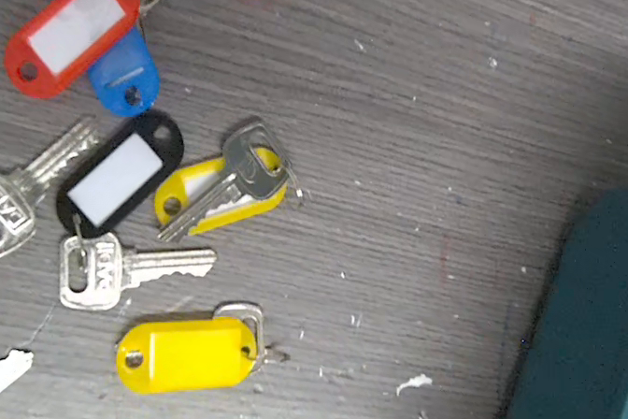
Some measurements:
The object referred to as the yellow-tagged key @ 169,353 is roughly 5.2 cm long.
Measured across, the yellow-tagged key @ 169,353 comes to 2.3 cm.
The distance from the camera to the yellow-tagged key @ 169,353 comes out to 21.5 cm.
